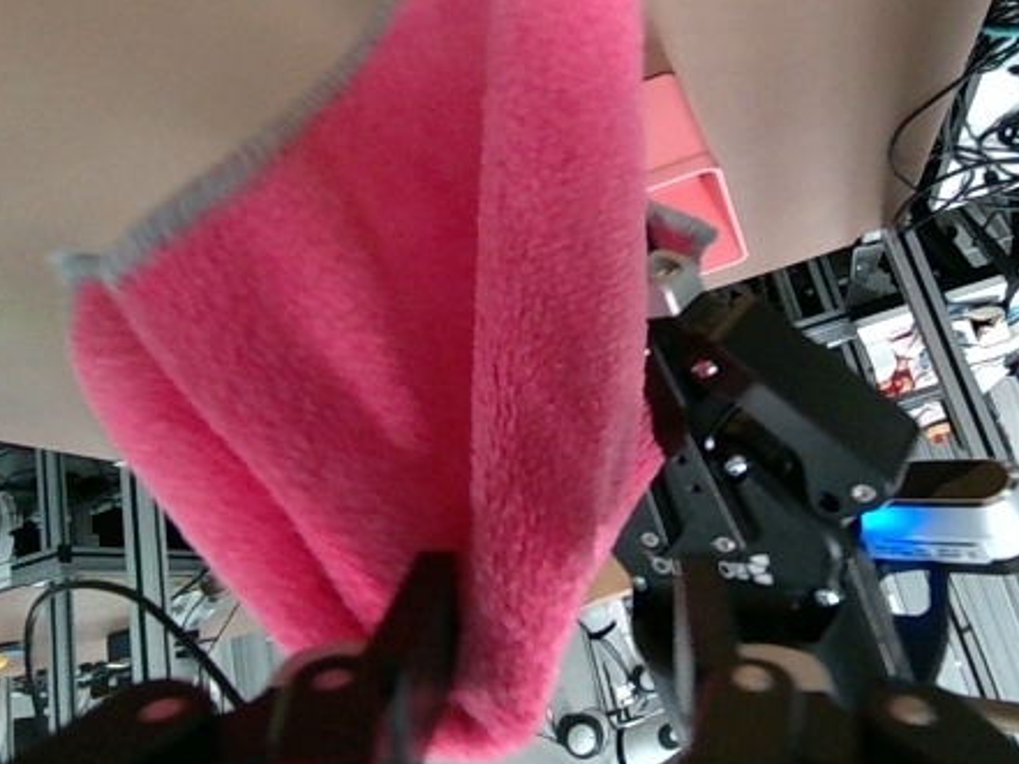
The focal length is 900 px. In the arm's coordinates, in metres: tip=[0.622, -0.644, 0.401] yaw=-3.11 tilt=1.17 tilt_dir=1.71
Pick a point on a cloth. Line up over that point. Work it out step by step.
Cloth: at (363, 354)
Where the gripper would land: (479, 248)
Gap right in the image ≈ -0.026 m
Gap up in the image ≈ 0.011 m (measured parallel to the ground, though from here the point appears below the landing spot)
Image right, in the arm's axes = (cos(yaw), sin(yaw)) = (cos(-3.11), sin(-3.11)) = (-1.000, -0.032)
Image up, in the arm's axes = (-sin(yaw), cos(yaw)) = (0.032, -1.000)
Move = gap right × image right + gap up × image up = -0.026 × (-1.000, -0.032) + 0.011 × (0.032, -1.000) = (0.026, -0.010) m
Goal = tip + move = (0.622, -0.644) + (0.026, -0.010) = (0.648, -0.654) m
Distance to move = √(0.026² + (-0.010)²) = 0.028 m
Lined up before moving (within 0.02 m)? 0.028 ≥ 0.02, so no
